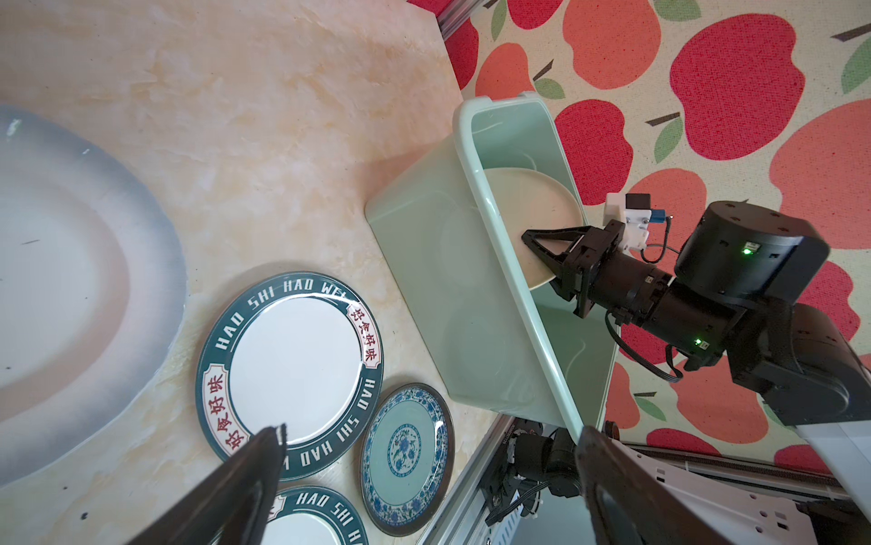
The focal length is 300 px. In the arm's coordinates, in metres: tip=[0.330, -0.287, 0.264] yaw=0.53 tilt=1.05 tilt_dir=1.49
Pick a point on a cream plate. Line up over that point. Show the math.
Cream plate: pixel (532, 208)
Going straight down, the gripper lands at: (229, 399)
Offset right in the picture: about 0.256 m
Offset up in the picture: about 0.202 m
Picture right, in the arm's axes = (cos(yaw), sin(yaw)) = (cos(0.53), sin(0.53)) = (0.863, 0.506)
Picture up, in the arm's axes = (-sin(yaw), cos(yaw)) = (-0.506, 0.863)
Move = offset right * picture right + offset up * picture up = 0.256 * (0.863, 0.506) + 0.202 * (-0.506, 0.863) = (0.119, 0.304) m
Target = tip + move = (0.330, -0.287) + (0.119, 0.304) = (0.449, 0.017) m
Length of the move = sqrt(0.119^2 + 0.304^2) = 0.326 m
Lined up before the move (within 0.02 m)? 0.326 >= 0.02, so no
